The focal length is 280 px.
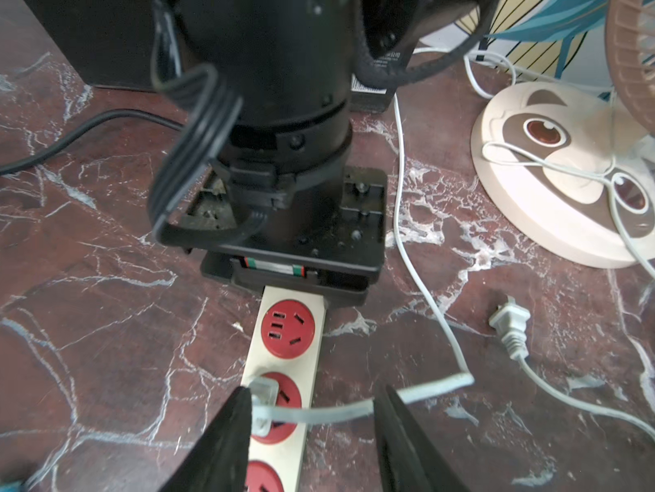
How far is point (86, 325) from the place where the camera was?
0.652ft

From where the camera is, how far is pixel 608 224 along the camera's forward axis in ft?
0.888

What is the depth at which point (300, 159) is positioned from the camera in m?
0.097

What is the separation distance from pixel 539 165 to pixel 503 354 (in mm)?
175

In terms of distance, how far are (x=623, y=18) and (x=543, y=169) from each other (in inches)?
4.93

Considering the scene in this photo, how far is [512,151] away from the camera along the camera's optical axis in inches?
11.47

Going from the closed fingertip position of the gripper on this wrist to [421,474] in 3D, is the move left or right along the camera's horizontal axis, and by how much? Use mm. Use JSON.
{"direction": "right", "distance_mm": 25}

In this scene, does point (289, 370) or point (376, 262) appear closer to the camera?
point (376, 262)

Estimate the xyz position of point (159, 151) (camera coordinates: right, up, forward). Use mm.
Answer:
(-167, 87, 263)

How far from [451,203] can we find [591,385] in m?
0.179

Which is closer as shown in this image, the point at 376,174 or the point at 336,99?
the point at 336,99

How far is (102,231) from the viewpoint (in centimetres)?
22.6

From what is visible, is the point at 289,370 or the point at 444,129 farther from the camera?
the point at 444,129

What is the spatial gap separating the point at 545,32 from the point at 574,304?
0.315m

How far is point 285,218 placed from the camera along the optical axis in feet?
0.379

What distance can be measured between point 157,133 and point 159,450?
0.258 m

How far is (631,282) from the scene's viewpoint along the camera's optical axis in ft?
0.927

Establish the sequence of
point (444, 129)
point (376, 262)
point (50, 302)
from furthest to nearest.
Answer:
point (444, 129) > point (50, 302) > point (376, 262)

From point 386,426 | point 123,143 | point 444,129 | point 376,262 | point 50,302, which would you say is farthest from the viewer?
point 444,129

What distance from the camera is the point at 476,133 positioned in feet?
1.041

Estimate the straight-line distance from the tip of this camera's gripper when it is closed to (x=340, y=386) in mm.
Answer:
126

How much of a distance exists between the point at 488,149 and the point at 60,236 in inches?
16.08

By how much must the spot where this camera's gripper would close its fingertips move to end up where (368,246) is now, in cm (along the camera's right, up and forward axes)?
(2.4, 4.9, 3.4)

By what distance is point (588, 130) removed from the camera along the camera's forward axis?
301 mm

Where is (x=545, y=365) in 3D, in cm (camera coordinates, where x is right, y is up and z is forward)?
(18.0, -9.2, 24.0)

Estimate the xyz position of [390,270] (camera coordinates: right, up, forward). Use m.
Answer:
(0.056, -0.020, 0.251)

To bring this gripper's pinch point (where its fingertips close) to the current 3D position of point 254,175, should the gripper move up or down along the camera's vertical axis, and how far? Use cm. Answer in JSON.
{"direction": "up", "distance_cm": 7.2}
